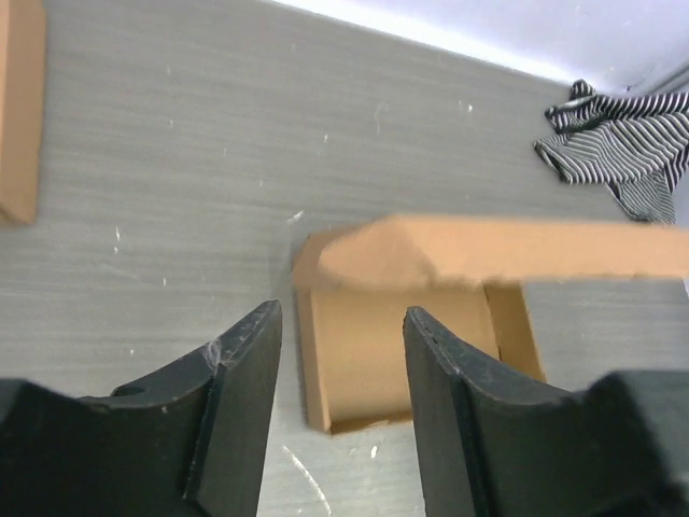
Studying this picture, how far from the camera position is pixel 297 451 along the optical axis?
1.360 ft

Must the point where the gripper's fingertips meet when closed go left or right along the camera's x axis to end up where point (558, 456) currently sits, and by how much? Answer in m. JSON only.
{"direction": "right", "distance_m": 0.027}

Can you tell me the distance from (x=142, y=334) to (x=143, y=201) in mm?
139

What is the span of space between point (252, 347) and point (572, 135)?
757mm

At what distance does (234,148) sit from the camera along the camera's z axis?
1.625 ft

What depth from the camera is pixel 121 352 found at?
1.277ft

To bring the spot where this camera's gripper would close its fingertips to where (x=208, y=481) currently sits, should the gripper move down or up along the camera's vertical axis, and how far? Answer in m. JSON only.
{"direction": "down", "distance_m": 0.022}

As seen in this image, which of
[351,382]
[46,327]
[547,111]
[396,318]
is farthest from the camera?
[547,111]

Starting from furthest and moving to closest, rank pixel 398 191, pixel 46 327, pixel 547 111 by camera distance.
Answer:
pixel 547 111, pixel 398 191, pixel 46 327

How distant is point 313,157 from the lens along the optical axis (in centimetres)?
52.9

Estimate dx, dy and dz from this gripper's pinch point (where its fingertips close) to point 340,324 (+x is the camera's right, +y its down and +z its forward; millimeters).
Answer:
(-3, 54, 322)

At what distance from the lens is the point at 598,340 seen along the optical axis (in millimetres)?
596

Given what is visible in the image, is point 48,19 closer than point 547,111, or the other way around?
point 48,19

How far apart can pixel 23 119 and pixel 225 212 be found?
0.662 ft

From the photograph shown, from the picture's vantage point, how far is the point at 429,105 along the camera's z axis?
2.061 feet

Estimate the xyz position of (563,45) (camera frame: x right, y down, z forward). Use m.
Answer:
(0.373, -0.367, 0.713)

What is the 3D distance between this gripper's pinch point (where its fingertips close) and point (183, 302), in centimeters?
31.7

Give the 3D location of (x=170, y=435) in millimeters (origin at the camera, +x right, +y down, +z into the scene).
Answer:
(-24, 24, 57)

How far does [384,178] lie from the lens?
21.91 inches

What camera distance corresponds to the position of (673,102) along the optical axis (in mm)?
688

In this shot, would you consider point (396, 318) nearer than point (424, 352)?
No

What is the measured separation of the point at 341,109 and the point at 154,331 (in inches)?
14.36

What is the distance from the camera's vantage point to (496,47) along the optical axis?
706mm

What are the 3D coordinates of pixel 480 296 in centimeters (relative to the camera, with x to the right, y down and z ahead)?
(17.6, 4.7, 54.9)

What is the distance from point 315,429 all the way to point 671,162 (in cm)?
76.5

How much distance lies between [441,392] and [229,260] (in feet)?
1.279
